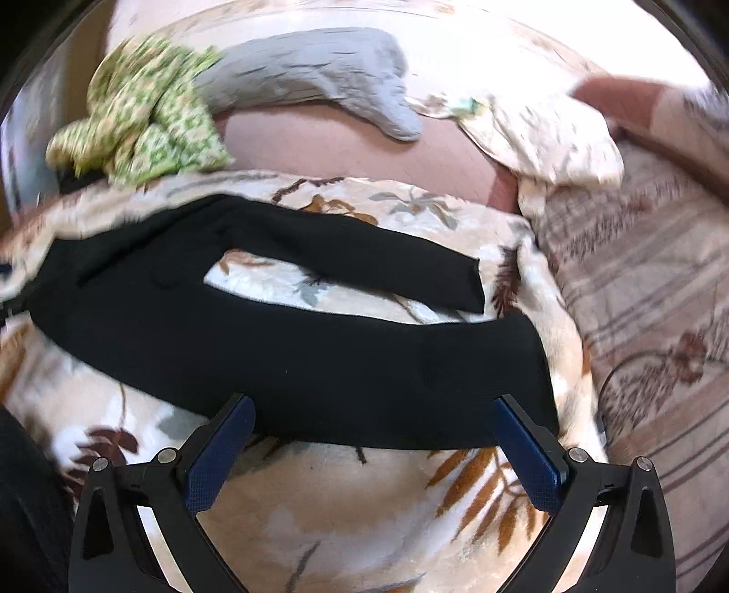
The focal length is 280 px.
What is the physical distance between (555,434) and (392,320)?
165mm

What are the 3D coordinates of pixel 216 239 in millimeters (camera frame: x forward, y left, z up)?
(279, 178, 86)

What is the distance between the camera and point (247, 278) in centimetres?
26.2

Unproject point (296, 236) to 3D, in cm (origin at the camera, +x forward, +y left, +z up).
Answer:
(28.7, 8.1, 8.4)

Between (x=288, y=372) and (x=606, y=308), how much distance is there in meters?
0.354

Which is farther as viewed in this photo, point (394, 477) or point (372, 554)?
point (394, 477)

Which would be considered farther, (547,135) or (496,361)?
(547,135)

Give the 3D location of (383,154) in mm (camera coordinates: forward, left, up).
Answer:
(513, -26, 330)

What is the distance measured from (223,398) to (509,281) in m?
0.318

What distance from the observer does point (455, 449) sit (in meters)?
0.164

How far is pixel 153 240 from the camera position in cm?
25.3

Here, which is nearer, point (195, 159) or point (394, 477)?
point (394, 477)

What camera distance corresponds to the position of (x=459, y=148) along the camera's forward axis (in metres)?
0.494

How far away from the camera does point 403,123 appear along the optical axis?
444 mm

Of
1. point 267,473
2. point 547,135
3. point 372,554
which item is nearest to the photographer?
point 372,554

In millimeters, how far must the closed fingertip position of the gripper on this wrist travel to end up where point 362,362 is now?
65

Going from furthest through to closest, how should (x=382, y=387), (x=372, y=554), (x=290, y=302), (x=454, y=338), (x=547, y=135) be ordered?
(x=547, y=135)
(x=290, y=302)
(x=454, y=338)
(x=382, y=387)
(x=372, y=554)

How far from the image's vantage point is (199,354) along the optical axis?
0.580ft

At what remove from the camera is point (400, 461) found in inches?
6.14

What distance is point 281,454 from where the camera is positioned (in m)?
0.150

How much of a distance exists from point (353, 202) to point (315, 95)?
0.920ft

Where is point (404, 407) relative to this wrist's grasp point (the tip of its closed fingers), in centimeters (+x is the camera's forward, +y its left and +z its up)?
(4.4, -2.0, -2.4)

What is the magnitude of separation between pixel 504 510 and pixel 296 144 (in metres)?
0.670

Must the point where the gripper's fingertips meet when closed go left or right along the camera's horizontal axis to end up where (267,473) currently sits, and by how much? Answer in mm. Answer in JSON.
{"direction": "left", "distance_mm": 62}

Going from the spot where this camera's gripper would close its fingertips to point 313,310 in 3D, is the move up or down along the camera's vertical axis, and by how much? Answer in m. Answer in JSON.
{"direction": "up", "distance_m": 0.039}

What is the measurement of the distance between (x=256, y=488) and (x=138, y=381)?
12.1 centimetres

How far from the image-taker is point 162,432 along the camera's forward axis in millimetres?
136
